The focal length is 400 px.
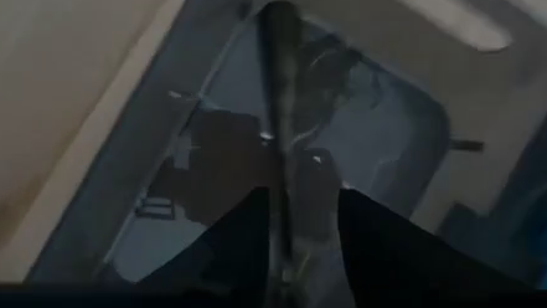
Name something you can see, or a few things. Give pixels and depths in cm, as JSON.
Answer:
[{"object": "dark utensil", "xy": [279, 73], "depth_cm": 19.3}]

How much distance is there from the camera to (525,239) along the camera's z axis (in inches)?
8.80

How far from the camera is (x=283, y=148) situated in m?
0.199

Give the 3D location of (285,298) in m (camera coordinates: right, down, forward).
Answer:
(0.006, 0.071, 0.199)

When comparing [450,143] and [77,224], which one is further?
[450,143]

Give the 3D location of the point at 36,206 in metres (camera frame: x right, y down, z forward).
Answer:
(-0.112, 0.025, 0.189)

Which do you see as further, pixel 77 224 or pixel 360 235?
pixel 77 224

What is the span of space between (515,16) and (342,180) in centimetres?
13.3

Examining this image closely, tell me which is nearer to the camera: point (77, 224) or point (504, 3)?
point (77, 224)

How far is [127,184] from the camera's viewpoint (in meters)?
0.194

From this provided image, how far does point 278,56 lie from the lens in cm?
19.1

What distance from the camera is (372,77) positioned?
0.681ft

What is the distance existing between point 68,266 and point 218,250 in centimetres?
15.7

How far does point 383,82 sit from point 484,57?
60 mm

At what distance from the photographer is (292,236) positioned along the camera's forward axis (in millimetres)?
201

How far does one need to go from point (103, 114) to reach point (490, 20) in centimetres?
20.8

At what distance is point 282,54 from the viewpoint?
0.191 m

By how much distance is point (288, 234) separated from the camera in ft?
0.658
